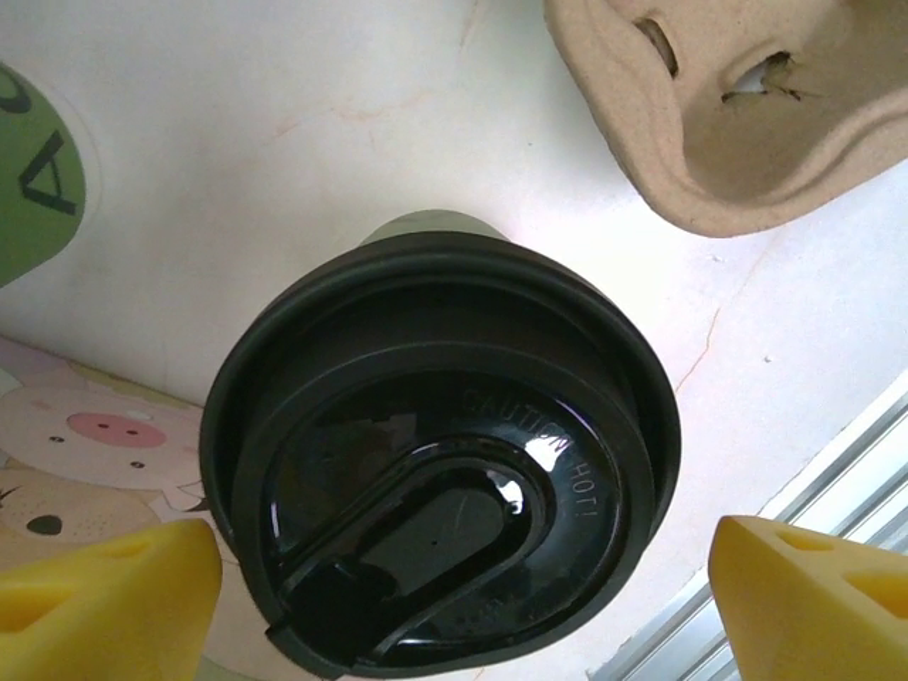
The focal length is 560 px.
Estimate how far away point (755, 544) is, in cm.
8.1
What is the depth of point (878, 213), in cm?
19.8
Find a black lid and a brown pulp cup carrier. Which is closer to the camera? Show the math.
Black lid: pixel (443, 440), depth: about 8.5 cm
Brown pulp cup carrier: pixel (742, 112), depth: about 16.2 cm
Comparison: 8.5 < 16.2
Closer to the camera: black lid
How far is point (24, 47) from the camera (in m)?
0.168
